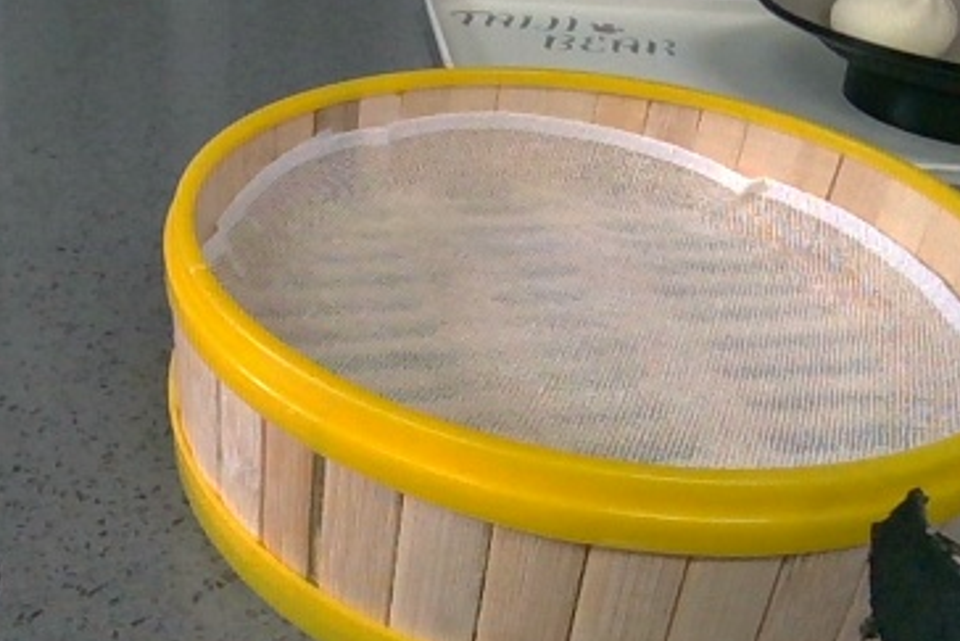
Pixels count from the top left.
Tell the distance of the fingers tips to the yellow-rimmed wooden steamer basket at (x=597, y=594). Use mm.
100 mm in a straight line.
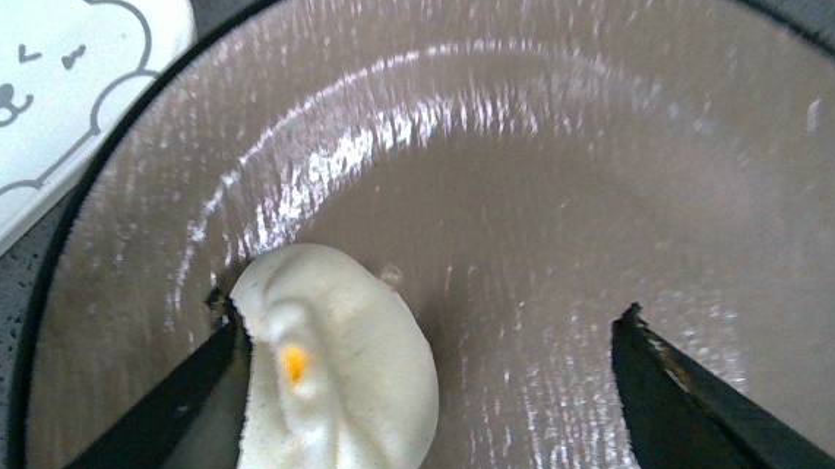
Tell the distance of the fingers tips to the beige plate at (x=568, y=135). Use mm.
87 mm in a straight line.
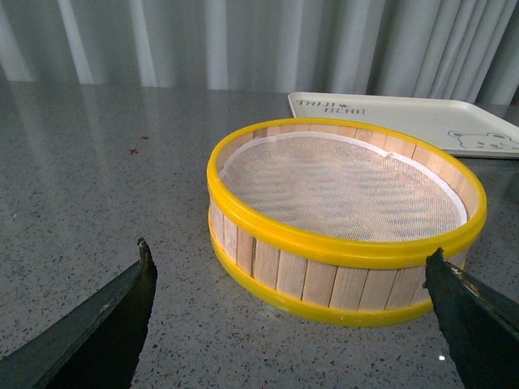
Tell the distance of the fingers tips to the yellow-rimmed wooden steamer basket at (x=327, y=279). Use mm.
98 mm in a straight line.
